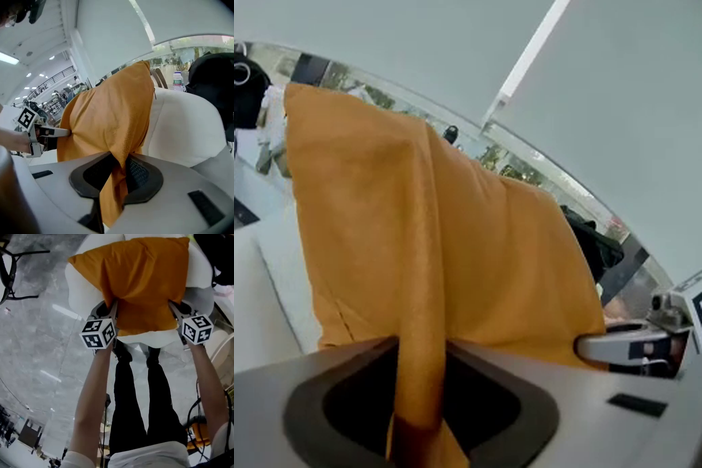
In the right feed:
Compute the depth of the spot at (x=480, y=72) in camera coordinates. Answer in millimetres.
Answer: 567
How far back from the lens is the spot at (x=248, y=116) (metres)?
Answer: 0.405
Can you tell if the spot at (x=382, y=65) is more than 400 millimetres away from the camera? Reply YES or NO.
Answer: YES
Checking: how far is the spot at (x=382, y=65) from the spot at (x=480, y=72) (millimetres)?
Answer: 334
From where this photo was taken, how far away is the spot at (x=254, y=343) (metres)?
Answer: 0.163
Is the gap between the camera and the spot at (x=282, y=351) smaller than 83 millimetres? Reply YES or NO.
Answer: NO
